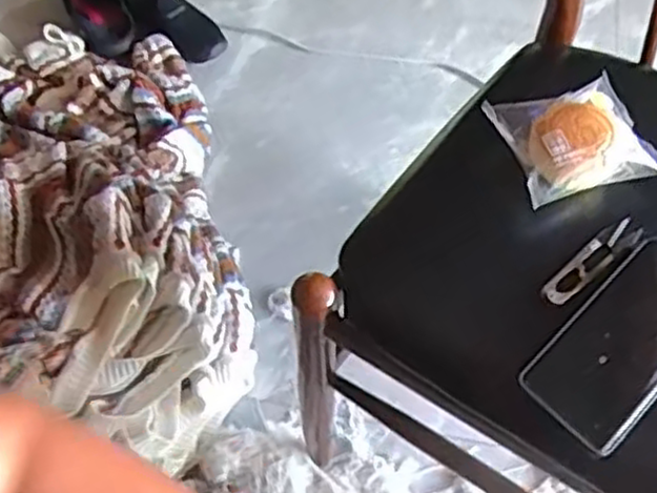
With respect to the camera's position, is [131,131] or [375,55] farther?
[375,55]

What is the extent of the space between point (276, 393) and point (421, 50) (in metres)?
0.64

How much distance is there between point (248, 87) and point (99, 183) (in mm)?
376

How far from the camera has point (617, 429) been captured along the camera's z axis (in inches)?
19.66

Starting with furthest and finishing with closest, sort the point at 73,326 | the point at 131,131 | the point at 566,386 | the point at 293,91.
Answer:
the point at 293,91 → the point at 131,131 → the point at 73,326 → the point at 566,386

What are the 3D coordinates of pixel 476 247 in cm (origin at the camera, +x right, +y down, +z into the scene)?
(12.2, 0.1, 63.3)

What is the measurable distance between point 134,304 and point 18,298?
0.13 meters

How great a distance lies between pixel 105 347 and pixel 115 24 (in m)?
0.61

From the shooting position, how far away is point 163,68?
1177mm

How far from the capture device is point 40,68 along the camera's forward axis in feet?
3.78

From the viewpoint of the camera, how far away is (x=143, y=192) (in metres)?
0.94

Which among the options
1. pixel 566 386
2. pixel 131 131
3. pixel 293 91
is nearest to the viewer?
pixel 566 386

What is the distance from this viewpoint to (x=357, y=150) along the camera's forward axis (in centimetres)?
113.5

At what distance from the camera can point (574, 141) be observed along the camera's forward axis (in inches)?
22.81

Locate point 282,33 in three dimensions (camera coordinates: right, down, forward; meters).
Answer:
(-0.077, -0.356, 1.285)

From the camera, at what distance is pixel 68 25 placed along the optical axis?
119.2 cm

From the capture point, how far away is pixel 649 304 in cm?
53.7

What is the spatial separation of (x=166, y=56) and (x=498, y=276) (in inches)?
29.08

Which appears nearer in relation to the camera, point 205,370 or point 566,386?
point 566,386

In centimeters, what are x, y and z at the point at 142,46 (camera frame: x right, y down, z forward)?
(-28.4, -30.5, 117.6)

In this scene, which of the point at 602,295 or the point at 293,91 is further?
the point at 293,91

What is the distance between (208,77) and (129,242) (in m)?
0.43

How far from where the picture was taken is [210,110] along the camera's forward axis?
119.1 cm
